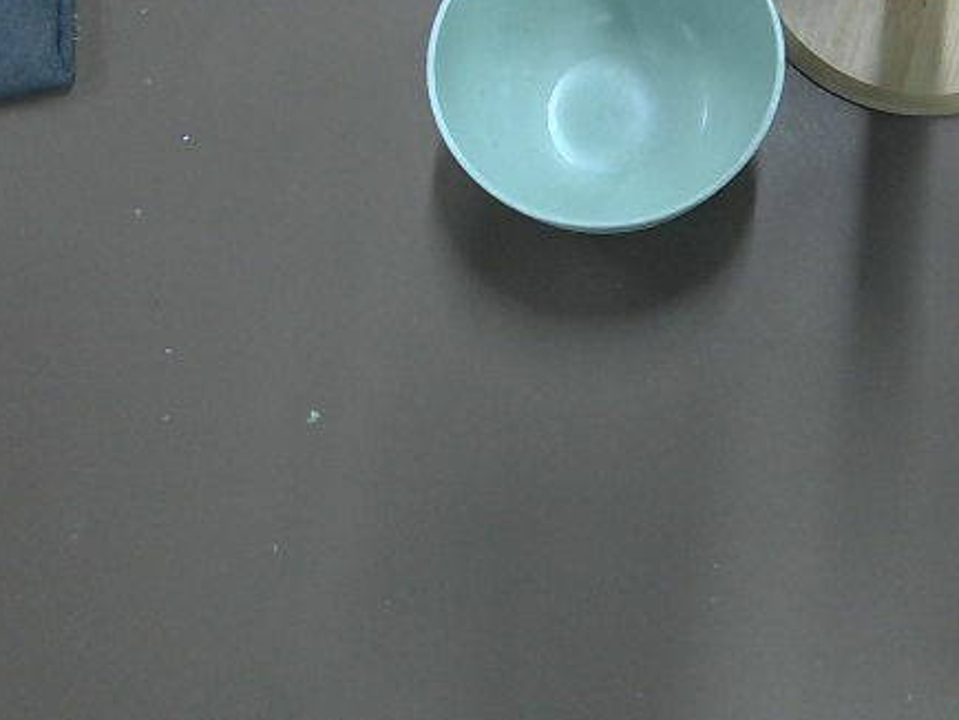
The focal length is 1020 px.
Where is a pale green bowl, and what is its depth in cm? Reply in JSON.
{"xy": [606, 54], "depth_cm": 42.7}
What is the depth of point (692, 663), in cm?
37.8
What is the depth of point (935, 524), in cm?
38.5
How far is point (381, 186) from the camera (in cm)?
43.3
